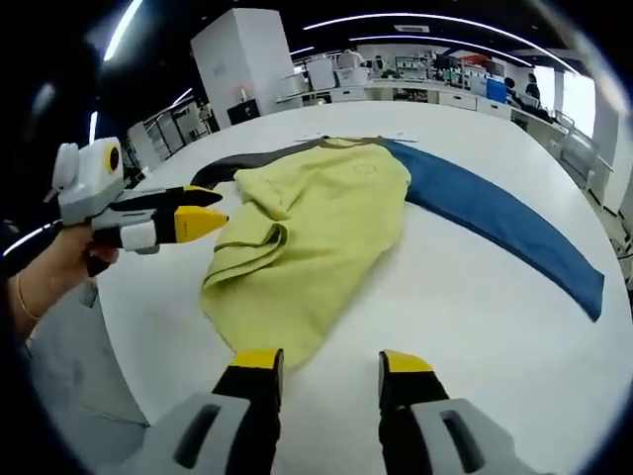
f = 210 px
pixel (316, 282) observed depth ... 17.4 cm
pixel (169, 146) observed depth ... 418.4 cm
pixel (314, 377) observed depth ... 12.3 cm
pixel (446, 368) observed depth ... 10.7 cm
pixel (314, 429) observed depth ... 9.8 cm
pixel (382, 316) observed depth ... 14.4 cm
